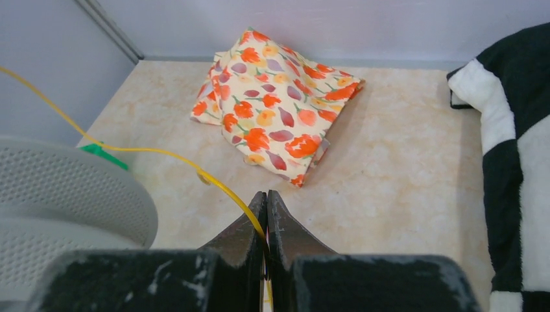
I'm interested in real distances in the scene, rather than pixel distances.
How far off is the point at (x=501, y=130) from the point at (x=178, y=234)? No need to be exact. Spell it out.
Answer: Four hundred fifty-five millimetres
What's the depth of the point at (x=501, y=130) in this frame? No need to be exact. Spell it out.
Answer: Two hundred ninety-seven millimetres
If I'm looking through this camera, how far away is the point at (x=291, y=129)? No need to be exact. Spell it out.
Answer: Four hundred eight millimetres
